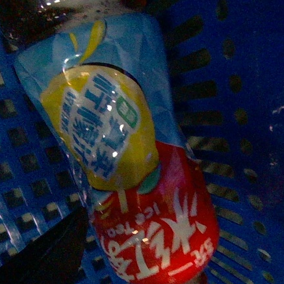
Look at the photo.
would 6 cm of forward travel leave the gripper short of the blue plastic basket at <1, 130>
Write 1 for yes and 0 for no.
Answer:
0
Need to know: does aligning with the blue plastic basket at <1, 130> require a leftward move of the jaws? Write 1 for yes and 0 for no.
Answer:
1
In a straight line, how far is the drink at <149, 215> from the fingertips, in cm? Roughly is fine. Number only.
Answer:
2
